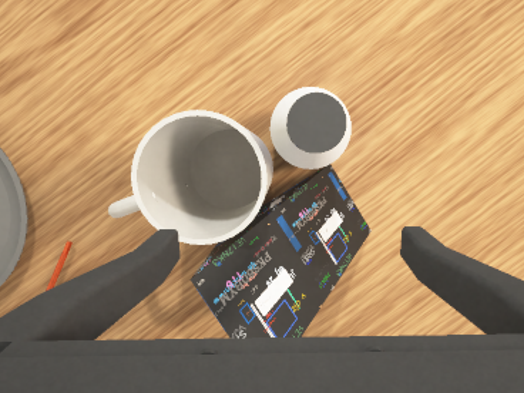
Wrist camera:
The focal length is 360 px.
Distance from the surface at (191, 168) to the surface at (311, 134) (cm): 15.9
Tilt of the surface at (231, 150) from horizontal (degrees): 0
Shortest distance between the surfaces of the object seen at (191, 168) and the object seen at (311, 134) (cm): 0.7
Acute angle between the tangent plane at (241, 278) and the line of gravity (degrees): 37
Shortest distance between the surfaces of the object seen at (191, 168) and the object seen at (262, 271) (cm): 0.4
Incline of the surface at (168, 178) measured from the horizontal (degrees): 90
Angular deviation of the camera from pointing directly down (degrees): 8
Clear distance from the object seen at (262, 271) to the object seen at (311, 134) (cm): 0.8
